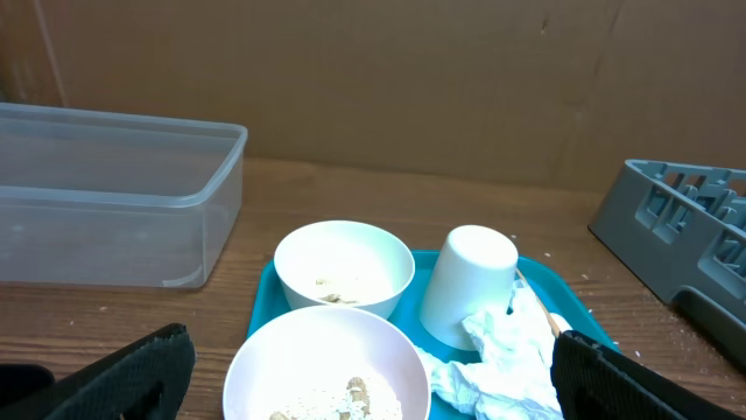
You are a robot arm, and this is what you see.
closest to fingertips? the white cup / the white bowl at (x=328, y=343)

the white bowl

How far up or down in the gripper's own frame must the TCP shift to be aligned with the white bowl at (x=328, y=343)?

down: 0.118 m

